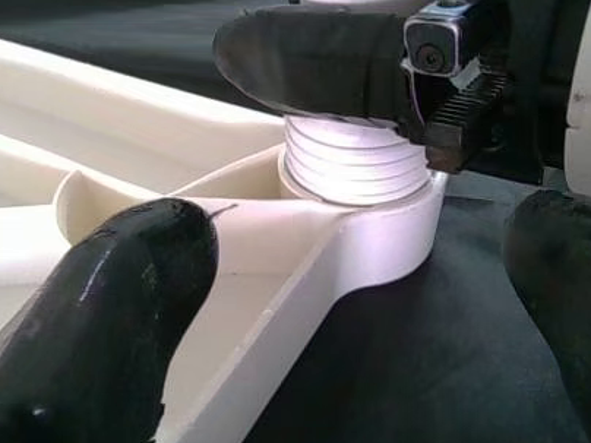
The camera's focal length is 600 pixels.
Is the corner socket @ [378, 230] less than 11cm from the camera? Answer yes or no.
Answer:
no
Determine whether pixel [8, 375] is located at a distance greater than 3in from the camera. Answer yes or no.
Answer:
no
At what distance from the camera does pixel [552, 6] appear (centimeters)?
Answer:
10.8
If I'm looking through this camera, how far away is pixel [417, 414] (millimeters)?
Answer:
181
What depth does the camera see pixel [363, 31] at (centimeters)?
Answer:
13.2
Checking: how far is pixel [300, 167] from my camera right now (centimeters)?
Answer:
19.7
